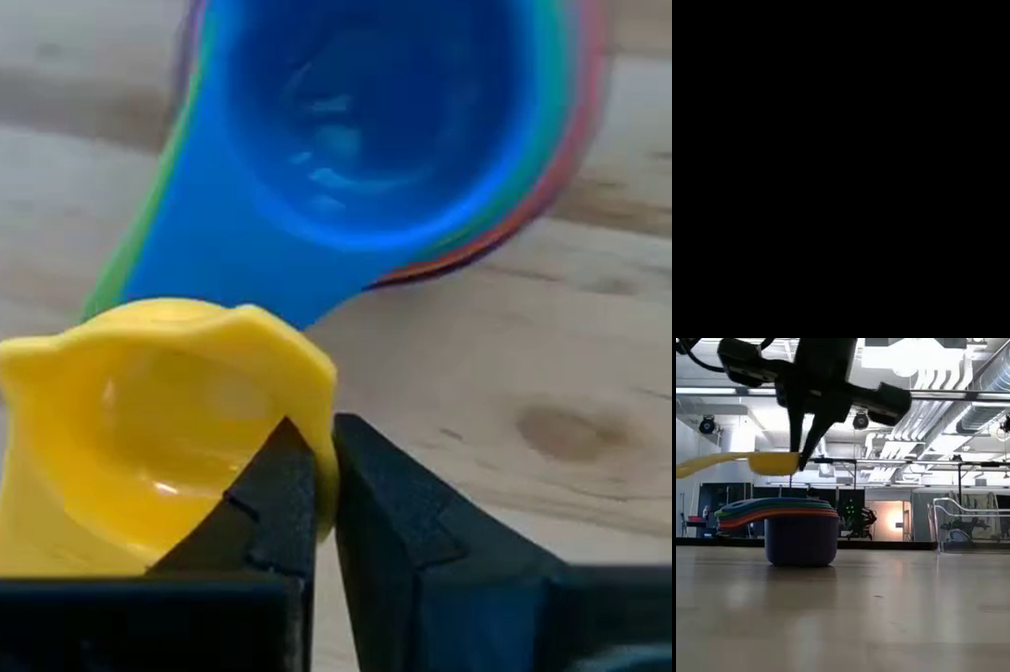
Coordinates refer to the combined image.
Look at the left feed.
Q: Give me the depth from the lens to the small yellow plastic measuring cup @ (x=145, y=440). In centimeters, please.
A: 11.6cm
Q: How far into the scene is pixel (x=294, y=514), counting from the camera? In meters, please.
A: 0.069m
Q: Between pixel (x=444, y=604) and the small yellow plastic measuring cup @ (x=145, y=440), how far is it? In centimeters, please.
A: 7.5cm
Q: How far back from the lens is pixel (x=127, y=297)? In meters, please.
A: 0.134m
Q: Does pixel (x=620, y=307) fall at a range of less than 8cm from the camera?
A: no
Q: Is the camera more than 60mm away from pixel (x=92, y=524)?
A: yes
